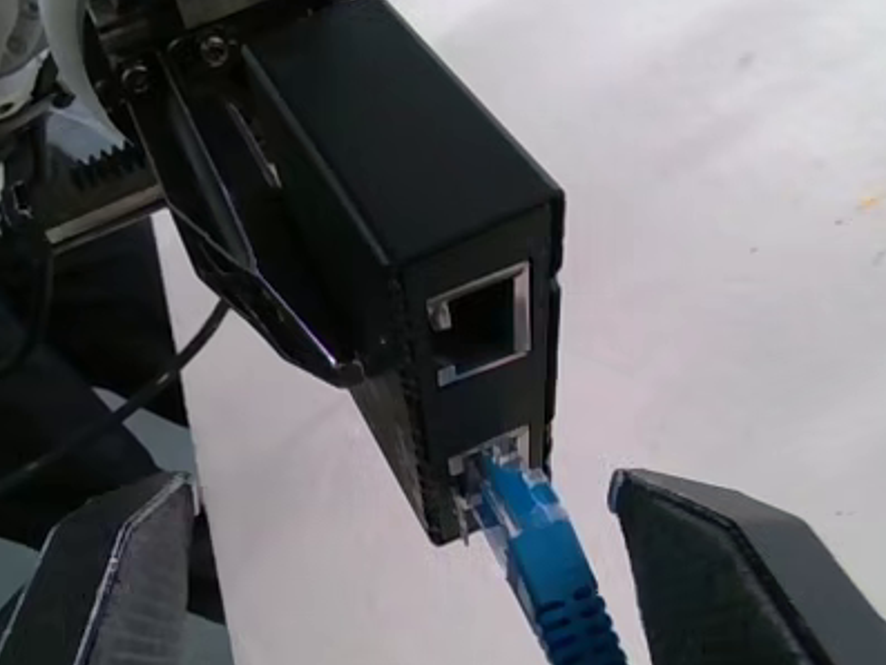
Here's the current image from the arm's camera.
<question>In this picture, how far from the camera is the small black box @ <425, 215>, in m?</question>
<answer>approximately 0.094 m</answer>
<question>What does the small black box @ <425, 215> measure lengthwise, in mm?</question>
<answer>approximately 61 mm</answer>
